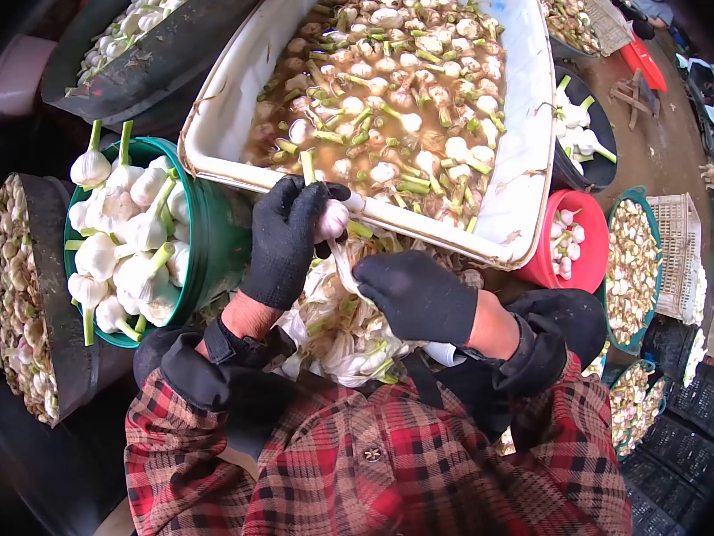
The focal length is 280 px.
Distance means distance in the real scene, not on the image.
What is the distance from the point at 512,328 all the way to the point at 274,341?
0.231 m

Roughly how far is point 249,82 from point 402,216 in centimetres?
32.8

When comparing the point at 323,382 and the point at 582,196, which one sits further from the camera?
the point at 582,196

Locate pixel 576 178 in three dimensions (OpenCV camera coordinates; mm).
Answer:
(440, -183, 397)

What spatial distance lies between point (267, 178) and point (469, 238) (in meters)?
0.250

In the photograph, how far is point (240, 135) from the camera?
1.280 feet

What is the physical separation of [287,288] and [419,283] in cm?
10.5

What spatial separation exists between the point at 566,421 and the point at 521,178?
1.063ft

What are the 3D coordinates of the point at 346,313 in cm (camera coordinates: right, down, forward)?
(-1.4, 6.1, 36.7)

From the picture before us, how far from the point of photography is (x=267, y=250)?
0.204m

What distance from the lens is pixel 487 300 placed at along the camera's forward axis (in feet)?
0.748

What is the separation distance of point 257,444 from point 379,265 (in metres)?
0.299

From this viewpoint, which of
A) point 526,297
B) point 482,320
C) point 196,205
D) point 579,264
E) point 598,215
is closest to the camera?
point 482,320

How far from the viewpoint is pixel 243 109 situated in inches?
14.24

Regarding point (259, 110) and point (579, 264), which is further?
point (579, 264)

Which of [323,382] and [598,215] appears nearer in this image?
[323,382]

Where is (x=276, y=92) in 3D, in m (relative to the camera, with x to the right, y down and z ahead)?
(-0.143, -0.319, 0.408)

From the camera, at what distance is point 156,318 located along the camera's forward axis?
30.3 cm

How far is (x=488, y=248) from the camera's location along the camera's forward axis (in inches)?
12.36

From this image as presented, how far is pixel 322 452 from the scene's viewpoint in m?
0.216

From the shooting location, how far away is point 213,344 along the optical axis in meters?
0.202

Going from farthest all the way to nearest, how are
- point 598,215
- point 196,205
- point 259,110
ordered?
point 598,215 → point 259,110 → point 196,205

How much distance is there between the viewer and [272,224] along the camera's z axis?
0.209m
